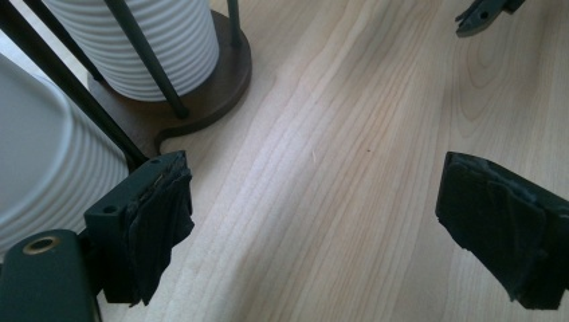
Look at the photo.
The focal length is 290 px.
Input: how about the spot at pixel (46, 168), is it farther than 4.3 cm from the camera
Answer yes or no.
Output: Yes
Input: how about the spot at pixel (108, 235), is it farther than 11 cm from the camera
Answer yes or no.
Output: No
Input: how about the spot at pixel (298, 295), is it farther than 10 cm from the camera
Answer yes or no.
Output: Yes
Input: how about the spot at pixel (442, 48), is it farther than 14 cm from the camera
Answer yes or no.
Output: Yes
